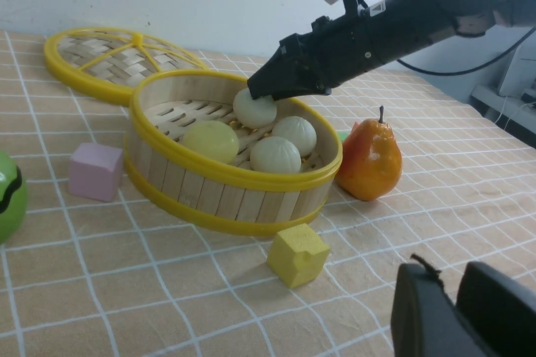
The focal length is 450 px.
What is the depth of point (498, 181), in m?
0.699
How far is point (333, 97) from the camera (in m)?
0.801
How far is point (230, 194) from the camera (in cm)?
38.0
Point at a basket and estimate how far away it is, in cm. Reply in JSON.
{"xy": [235, 200], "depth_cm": 38.4}
